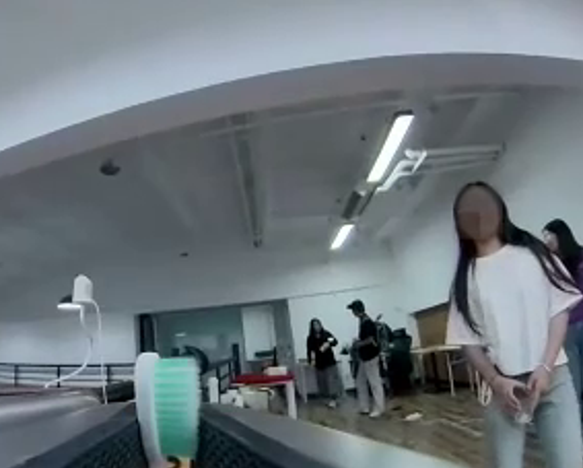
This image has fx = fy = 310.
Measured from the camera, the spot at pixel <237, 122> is 10.0 feet away.
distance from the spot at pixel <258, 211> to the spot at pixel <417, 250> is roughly 8.9 feet
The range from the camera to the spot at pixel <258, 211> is 16.1 feet.
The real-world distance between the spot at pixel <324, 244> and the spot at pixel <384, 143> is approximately 10.3 feet.
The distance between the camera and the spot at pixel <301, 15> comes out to 4.5 feet.
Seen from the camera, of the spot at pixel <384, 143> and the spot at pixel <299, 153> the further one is the spot at pixel <299, 153>.
